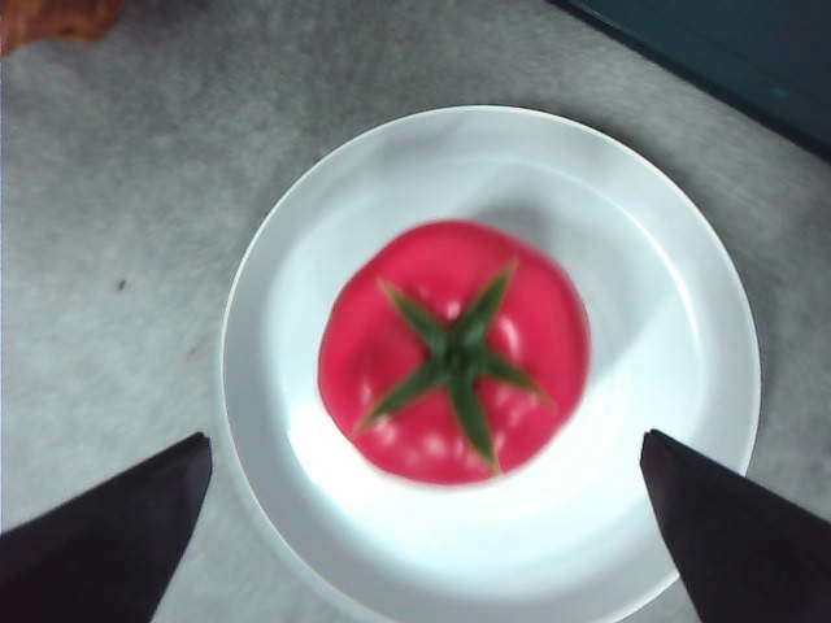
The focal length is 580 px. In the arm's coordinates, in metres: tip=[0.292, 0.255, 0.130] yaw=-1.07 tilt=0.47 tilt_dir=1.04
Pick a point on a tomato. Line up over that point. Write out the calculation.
Tomato: pixel (455, 362)
Going straight down, the gripper lands at: (461, 424)
Error right in the image ≈ -0.002 m
Error up in the image ≈ 0.017 m
Image right, in the arm's axes = (cos(yaw), sin(yaw)) = (cos(-1.07), sin(-1.07)) = (0.480, -0.877)
Image up, in the arm's axes = (-sin(yaw), cos(yaw)) = (0.877, 0.480)
Move = error right × image right + error up × image up = -0.002 × (0.480, -0.877) + 0.017 × (0.877, 0.480) = (0.014, 0.010) m
New position = tip + move = (0.292, 0.255) + (0.014, 0.010) = (0.306, 0.265) m
Distance to move = √(0.014² + 0.010²) = 0.017 m
Lined up to begin with (within 0.02 m)? 0.017 < 0.02, so yes
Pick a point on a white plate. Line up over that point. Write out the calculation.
White plate: pixel (555, 541)
Going straight down, the gripper lands at: (461, 424)
Error right in the image ≈ 0.023 m
Error up in the image ≈ -0.051 m
Image right, in the arm's axes = (cos(yaw), sin(yaw)) = (cos(-1.07), sin(-1.07)) = (0.480, -0.877)
Image up, in the arm's axes = (-sin(yaw), cos(yaw)) = (0.877, 0.480)
Move = error right × image right + error up × image up = 0.023 × (0.480, -0.877) + (-0.051) × (0.877, 0.480) = (-0.034, -0.045) m
New position = tip + move = (0.292, 0.255) + (-0.034, -0.045) = (0.258, 0.210) m
Distance to move = √((-0.034)² + (-0.045)²) = 0.056 m
Lined up to begin with (within 0.02 m)? 0.056 ≥ 0.02, so no
